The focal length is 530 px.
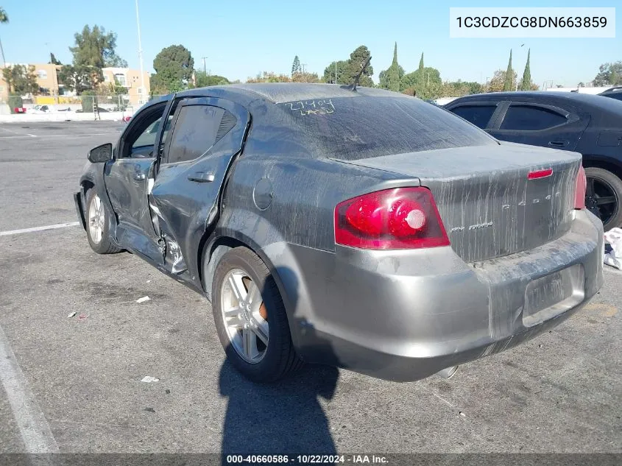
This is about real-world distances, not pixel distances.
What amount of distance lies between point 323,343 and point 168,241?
5.62 feet

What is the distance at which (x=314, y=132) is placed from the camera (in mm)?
2871

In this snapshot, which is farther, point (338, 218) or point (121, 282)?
point (121, 282)

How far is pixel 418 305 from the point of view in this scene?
86.3 inches

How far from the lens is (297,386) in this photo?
3.00 meters

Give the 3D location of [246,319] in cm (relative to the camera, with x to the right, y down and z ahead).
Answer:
(-37, 50, 306)

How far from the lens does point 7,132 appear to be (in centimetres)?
2736

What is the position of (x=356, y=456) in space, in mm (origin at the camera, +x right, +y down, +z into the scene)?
(206, 1005, 2396)

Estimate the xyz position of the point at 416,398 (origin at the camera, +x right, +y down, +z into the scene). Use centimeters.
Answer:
(57, 89, 285)

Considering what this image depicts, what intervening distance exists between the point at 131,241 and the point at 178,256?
2.90ft

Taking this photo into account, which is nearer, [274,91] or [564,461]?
[564,461]

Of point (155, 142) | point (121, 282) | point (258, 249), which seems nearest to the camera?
point (258, 249)

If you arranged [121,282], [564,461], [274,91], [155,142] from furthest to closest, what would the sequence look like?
[121,282]
[155,142]
[274,91]
[564,461]

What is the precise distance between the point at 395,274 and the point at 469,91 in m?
70.6

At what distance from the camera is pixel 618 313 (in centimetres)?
391

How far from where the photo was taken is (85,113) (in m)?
50.0

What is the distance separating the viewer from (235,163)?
122 inches

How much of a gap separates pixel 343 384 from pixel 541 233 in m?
1.34

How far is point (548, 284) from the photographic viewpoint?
8.48 ft

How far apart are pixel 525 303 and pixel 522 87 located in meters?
73.2

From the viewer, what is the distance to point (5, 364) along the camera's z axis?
3.24 m

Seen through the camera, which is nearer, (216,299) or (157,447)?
(157,447)

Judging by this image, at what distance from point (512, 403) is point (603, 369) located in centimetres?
73
